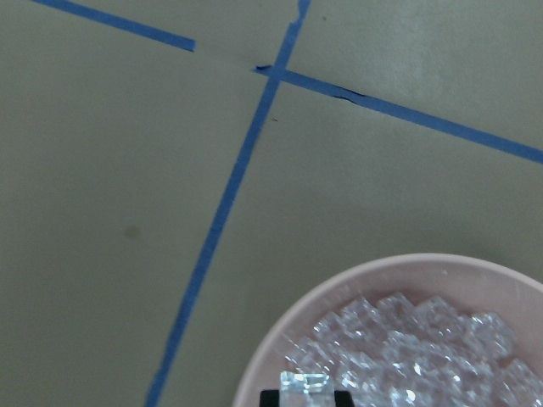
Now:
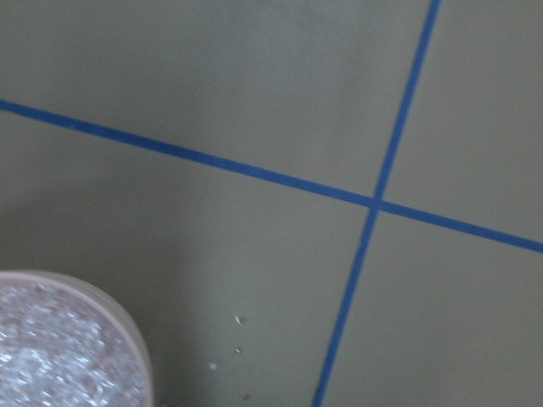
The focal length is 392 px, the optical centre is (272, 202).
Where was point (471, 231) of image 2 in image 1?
out of view
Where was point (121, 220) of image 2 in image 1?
[473, 231]
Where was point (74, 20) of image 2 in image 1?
[425, 12]
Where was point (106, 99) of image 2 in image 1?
[458, 92]
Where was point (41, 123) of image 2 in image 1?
[384, 114]
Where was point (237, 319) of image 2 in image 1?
out of view
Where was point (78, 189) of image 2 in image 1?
[422, 190]
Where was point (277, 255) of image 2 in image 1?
out of view
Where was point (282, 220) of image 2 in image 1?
out of view
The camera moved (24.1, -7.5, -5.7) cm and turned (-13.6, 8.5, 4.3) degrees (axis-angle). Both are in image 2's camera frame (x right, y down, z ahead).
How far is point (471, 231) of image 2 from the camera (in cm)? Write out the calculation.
Same point in image 1: out of view, so can't triangulate
Estimated depth ≈ 39.7 cm
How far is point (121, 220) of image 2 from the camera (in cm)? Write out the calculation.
Same point in image 1: (473, 231)
Lens distortion: small
With the camera's turn undone = (473, 231) rotated by (13.6, -8.5, -4.3) degrees = (405, 126)
Parallax in x = 405 - 121 = 284 px
Pixels from centre = 405 - 272 = 133 px
Depth = (focal length · move right - pixels from centre · move ahead) / parallax = (392 · 24.1 - 133 · (-5.7)) / 284 = (9447.2 - (-758.1)) / 284 = 10205.3 / 284 = 35.9 cm
